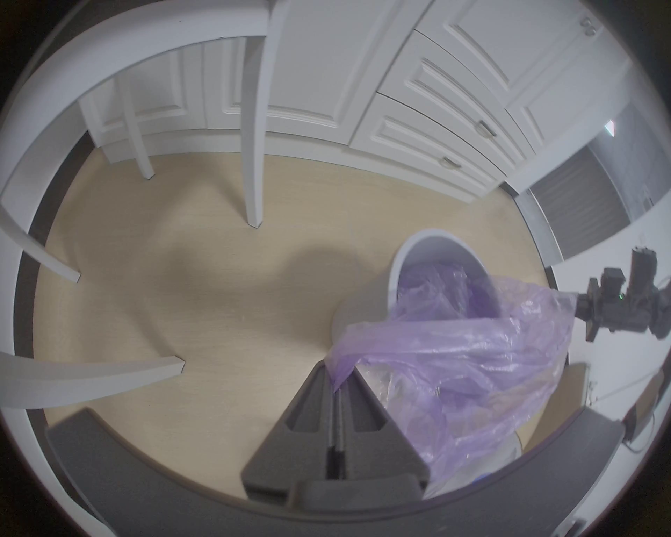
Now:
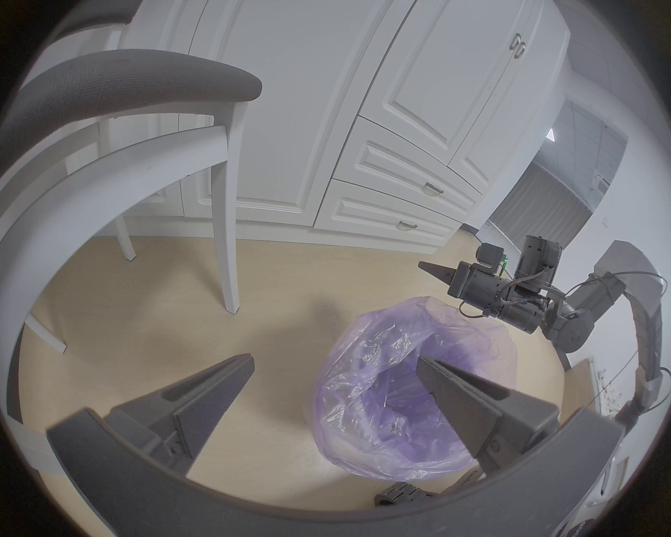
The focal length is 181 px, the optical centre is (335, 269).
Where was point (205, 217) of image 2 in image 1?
[230, 128]
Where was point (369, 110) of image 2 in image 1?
[427, 27]
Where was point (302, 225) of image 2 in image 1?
[336, 143]
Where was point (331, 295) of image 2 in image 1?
[360, 220]
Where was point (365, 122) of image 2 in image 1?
[422, 37]
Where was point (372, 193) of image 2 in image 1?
[419, 117]
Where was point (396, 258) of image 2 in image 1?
[432, 197]
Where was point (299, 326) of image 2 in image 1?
[324, 247]
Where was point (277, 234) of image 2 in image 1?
[308, 150]
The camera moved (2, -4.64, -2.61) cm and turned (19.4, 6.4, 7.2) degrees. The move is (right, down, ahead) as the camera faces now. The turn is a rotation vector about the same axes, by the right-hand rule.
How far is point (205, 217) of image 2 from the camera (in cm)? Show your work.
Match in image 1: (230, 128)
Lens distortion: too large to triangulate
Depth by eye: about 44.2 cm
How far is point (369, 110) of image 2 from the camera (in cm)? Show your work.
Match in image 1: (427, 27)
Lens distortion: too large to triangulate
Depth by eye: about 35.4 cm
